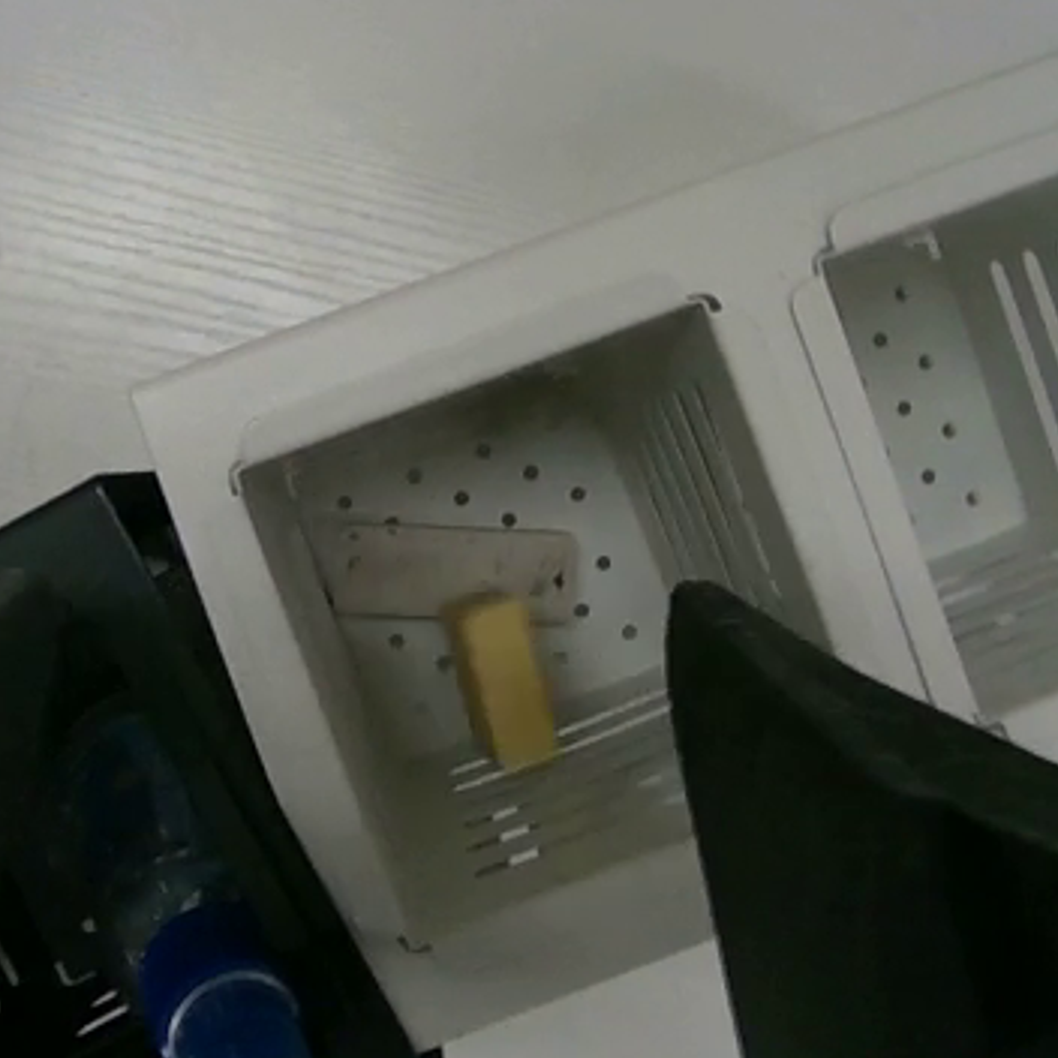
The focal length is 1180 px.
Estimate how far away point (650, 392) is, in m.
0.218
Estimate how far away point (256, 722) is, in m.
0.169
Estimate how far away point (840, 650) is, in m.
0.171
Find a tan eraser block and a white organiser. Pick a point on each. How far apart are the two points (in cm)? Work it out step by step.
Tan eraser block: pixel (500, 665), depth ≈ 25.2 cm
White organiser: pixel (894, 380), depth ≈ 27.8 cm
Offset in the image plane ≈ 11.5 cm
Depth offset = 27.8 − 25.2 = 2.6 cm
Total distance = √(offset in the image plane² + depth offset²) = √(11.5² + 2.6²) = 11.8 cm
